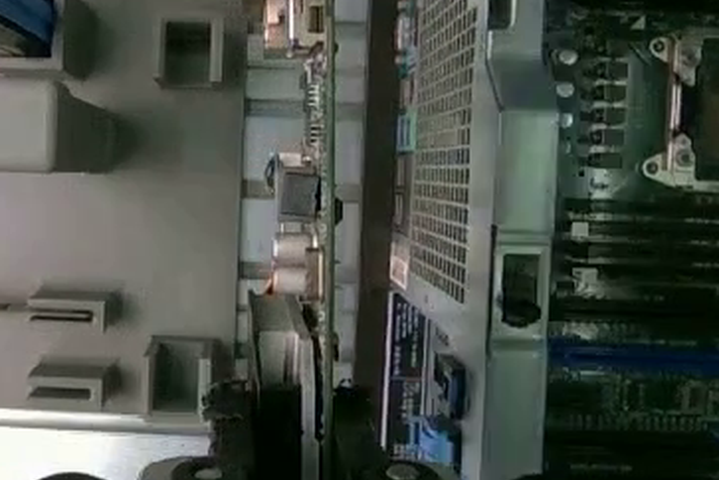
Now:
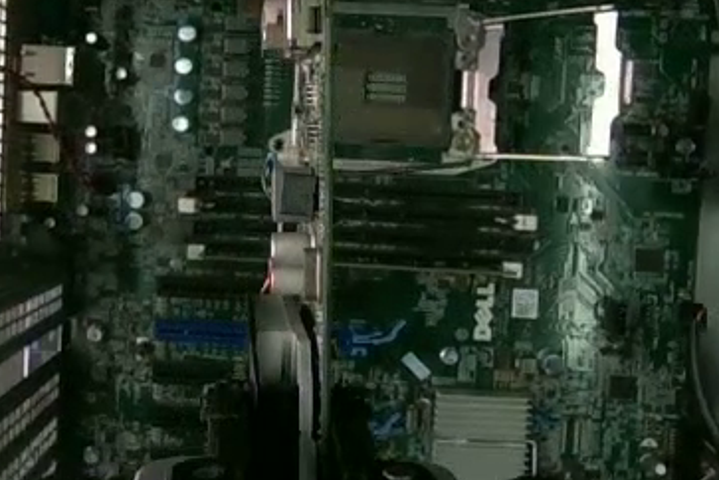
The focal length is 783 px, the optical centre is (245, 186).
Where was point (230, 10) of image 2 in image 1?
[604, 34]
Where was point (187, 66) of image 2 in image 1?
[568, 89]
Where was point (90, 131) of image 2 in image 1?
hidden
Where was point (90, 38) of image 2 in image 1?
hidden
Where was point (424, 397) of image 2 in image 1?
out of view
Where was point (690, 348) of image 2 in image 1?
out of view
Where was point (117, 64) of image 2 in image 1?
hidden
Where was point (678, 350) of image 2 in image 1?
out of view
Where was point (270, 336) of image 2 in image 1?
on the gripper
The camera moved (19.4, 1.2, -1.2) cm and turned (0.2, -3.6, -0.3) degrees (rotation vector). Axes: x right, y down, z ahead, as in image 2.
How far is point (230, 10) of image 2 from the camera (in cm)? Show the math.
In image 1: (604, 34)
Lens distortion: small
With the camera's turn undone = (604, 34) rotated by (-0.2, 3.6, 0.3) degrees = (666, 34)
Shift in x = 666 - 230 = 436 px
Pixels from centre = 666 - 245 = 421 px
Depth = (focal length * move right - pixels from centre * move ahead) / shift = (783 * 19.4 - 421 * (-1.2)) / 436 = (15190.2 - (-505.2)) / 436 = 15695.4 / 436 = 36.0 cm
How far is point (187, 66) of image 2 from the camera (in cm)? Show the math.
In image 1: (568, 89)
Lens distortion: small
With the camera's turn undone = (568, 89) rotated by (-0.2, 3.6, 0.3) degrees = (628, 91)
Shift in x = 628 - 187 = 441 px
Pixels from centre = 628 - 245 = 383 px
Depth = (focal length * move right - pixels from centre * move ahead) / shift = (783 * 19.4 - 383 * (-1.2)) / 441 = (15190.2 - (-459.6)) / 441 = 15649.8 / 441 = 35.5 cm
